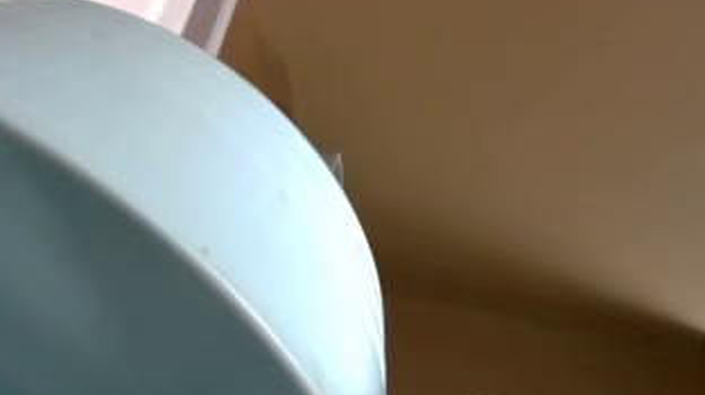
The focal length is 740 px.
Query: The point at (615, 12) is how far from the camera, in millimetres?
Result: 609 mm
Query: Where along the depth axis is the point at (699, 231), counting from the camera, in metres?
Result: 0.898 m
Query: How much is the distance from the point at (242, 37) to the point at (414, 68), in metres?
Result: 0.172 m
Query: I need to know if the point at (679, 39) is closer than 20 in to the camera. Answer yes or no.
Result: no
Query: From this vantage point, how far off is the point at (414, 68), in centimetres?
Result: 73.8 cm
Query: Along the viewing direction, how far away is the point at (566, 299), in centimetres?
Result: 116.4 cm
